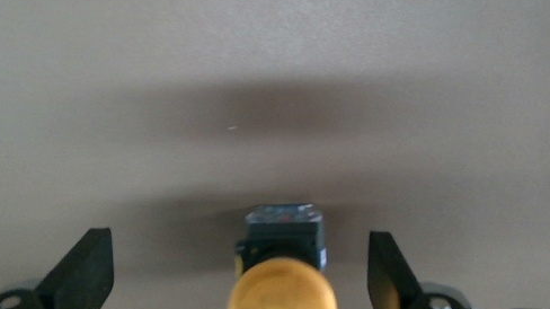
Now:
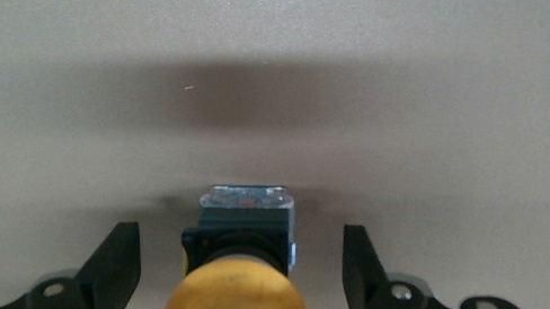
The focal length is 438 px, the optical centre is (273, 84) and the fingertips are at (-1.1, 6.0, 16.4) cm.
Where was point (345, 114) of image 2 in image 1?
[360, 126]
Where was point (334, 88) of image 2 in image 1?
[350, 104]
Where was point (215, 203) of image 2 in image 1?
[259, 220]
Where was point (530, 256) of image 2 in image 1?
[526, 252]
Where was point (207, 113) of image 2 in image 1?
[242, 125]
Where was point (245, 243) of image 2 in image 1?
[284, 248]
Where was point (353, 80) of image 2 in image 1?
[366, 97]
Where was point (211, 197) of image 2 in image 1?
[255, 215]
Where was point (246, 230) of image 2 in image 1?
[285, 240]
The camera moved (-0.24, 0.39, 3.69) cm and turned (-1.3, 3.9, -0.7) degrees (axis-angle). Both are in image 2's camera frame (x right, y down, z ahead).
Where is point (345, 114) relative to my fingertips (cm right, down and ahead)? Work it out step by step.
Same point in image 1: (360, 126)
Lens distortion: small
Without the rotation = (360, 126) rotated by (1.3, -3.9, 0.7) degrees = (329, 116)
Shift in x = 329 − 345 = -16 px
Pixels from centre = 329 − 273 = 56 px
Depth = (focal length × move right − pixels from centre × move ahead) ÷ shift = (438 × (-0.24) − 56 × 3.69) ÷ (-16) = (-105.12 − 206.64) ÷ (-16) = -311.76 ÷ (-16) = 19.5 cm
Right of the camera = (x − centre x) × depth ÷ focal length = (345 − 273) × 19.5 ÷ 438 = 3.2 cm
Down from the camera = (y − centre y) × depth ÷ focal length = (114 − 84) × 19.5 ÷ 438 = 1.3 cm
Offset = (right, down, depth) − fingertips = (3.2, 1.3, 19.5) − (-1.1, 6.0, 16.4) = (4.3, -4.7, 3.1) cm
Between the fingers? no
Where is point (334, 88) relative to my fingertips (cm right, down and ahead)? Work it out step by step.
Same point in image 1: (350, 104)
Lens distortion: small, but the point shifts too little to triangulate reliably
Depth ≈ 18.7 cm
Right of the camera = (x − centre x) × depth ÷ focal length = (334 − 273) × 18.7 ÷ 438 = 2.6 cm
Down from the camera = (y − centre y) × depth ÷ focal length = (88 − 84) × 18.7 ÷ 438 = 0.2 cm
Offset = (right, down, depth) − fingertips = (2.6, 0.2, 18.7) − (-1.1, 6.0, 16.4) = (3.7, -5.8, 2.3) cm
Between the fingers? no
